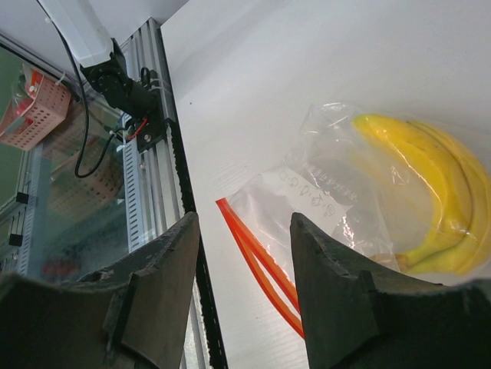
Input: Fingertips to the banana at (397, 137), what's the distance? Answer in centimeters.
Output: 19.0 cm
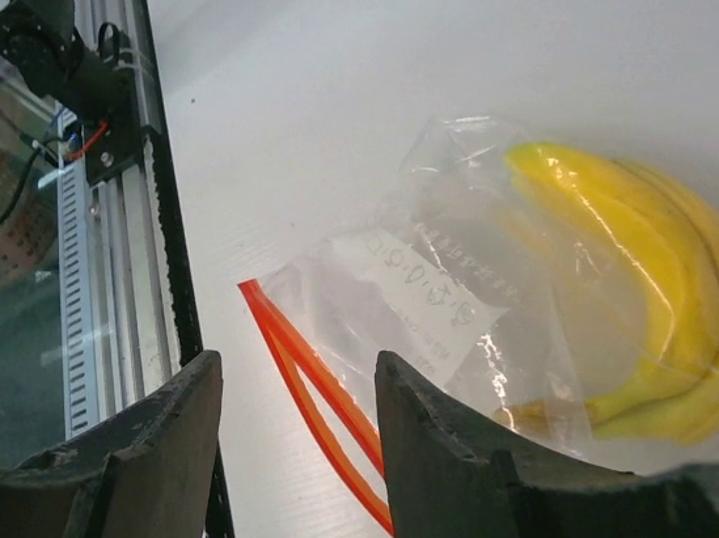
Input: Fingertips to the yellow banana at (624, 212), what's the distance? Answer in centimeters.
Output: 18.4 cm
